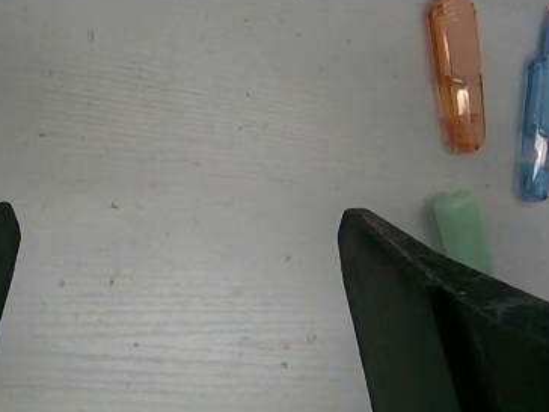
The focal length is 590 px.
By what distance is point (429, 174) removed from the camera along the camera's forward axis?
34.7 centimetres

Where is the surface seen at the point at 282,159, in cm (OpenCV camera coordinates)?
(0.4, -2.5, 31.0)

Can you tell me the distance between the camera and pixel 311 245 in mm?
320

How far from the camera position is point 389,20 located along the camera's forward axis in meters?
0.330

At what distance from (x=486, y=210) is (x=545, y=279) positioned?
0.062m

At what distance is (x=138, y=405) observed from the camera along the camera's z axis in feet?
0.947

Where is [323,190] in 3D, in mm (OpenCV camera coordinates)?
(25, -8, 321)

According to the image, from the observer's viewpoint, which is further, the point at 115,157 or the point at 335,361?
the point at 335,361

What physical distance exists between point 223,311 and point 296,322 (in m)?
0.041

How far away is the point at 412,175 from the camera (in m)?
0.343

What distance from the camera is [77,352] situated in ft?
0.901

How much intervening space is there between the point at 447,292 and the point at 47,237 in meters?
0.215

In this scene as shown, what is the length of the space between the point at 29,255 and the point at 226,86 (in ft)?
0.411

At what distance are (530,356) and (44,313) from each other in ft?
0.790

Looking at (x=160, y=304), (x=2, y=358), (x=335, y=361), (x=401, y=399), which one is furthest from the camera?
(x=335, y=361)

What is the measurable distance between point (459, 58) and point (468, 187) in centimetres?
7.5

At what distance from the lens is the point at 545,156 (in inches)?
14.48

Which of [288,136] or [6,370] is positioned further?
[288,136]

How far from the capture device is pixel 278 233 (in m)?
0.312

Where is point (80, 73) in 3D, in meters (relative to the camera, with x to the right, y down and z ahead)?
(-0.090, -0.062, 0.264)

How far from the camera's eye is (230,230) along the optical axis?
0.987ft

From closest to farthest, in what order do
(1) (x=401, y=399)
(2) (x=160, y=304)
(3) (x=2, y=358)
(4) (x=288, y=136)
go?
1. (1) (x=401, y=399)
2. (3) (x=2, y=358)
3. (2) (x=160, y=304)
4. (4) (x=288, y=136)

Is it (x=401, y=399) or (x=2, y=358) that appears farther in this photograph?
(x=2, y=358)
